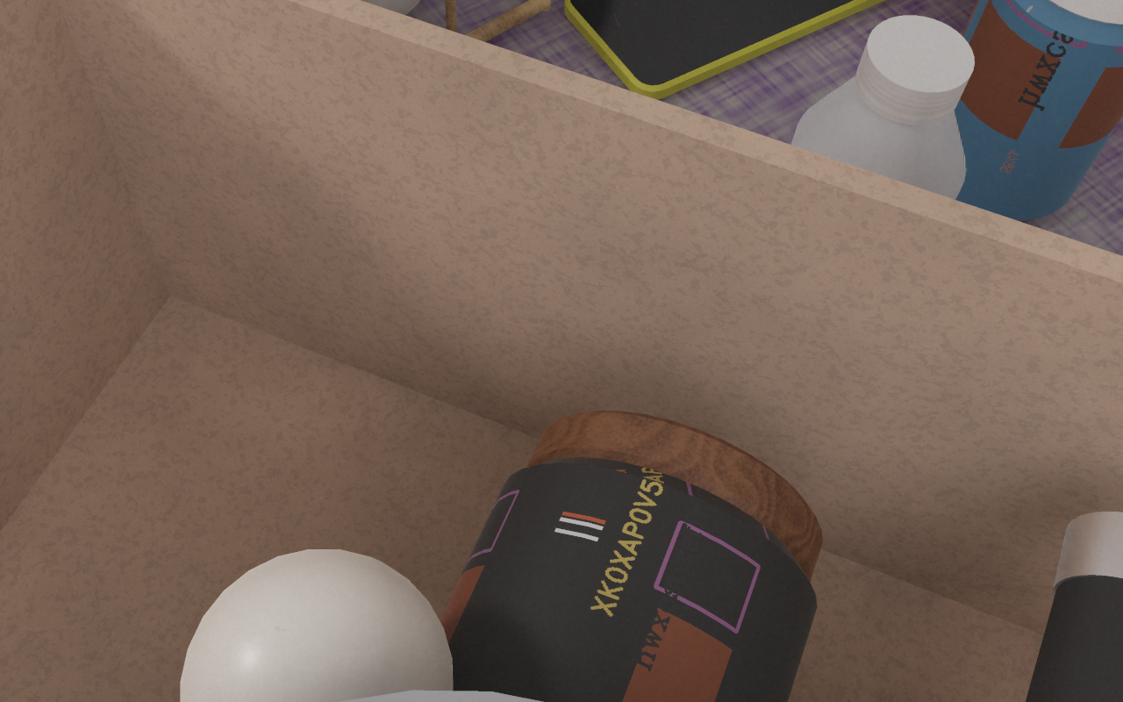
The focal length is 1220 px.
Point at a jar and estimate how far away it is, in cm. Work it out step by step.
Position in the image: (637, 571)
Edges: (474, 546), (811, 577)
Span in pixels = √((811 - 474)² + (577 - 546)²) = 338 px
Physical span ≈ 8.4 cm
Depth = focal length · physical span / span in pixels = 1220 · 8.4 / 338 = 30.3 cm
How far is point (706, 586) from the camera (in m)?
0.281
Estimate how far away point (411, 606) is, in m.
0.252
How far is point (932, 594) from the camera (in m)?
0.397
